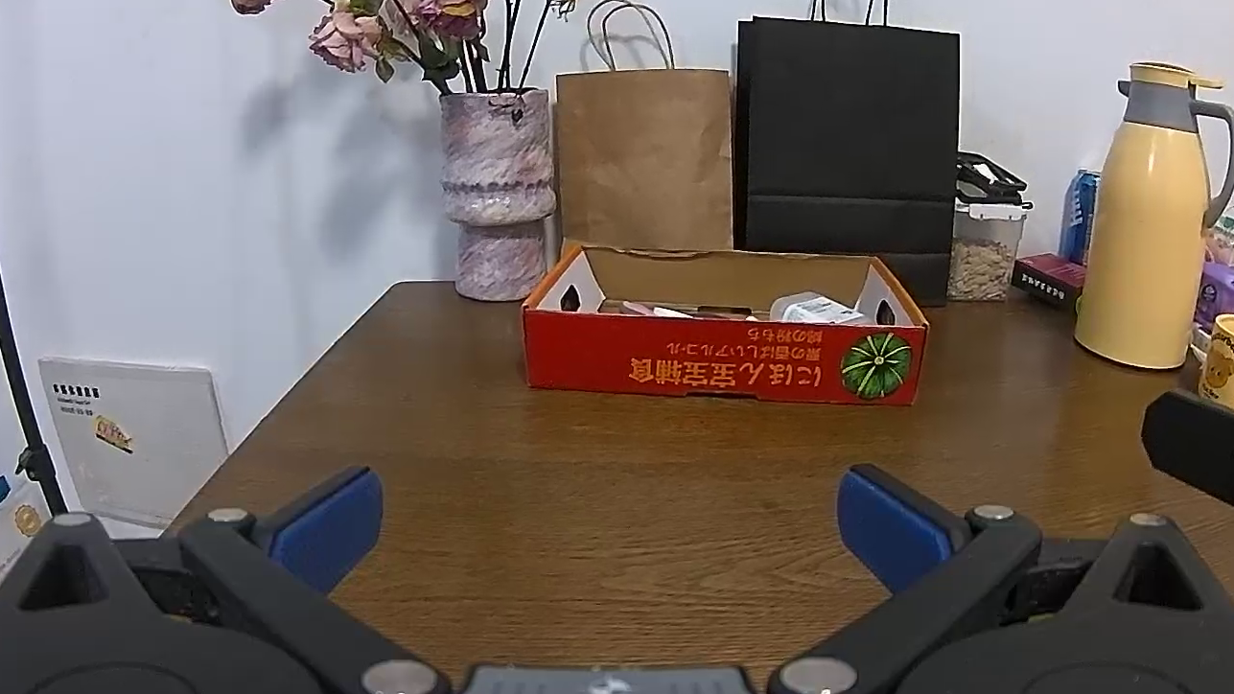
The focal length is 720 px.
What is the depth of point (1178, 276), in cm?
54.6
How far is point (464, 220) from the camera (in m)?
0.768
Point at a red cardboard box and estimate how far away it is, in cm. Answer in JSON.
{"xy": [722, 370], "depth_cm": 55.3}
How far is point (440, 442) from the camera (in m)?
0.498
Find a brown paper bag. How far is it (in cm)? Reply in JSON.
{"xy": [645, 159], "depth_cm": 80.0}
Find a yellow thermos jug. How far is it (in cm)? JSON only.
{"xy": [1144, 250], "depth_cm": 55.9}
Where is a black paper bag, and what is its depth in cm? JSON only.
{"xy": [847, 154], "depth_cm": 74.7}
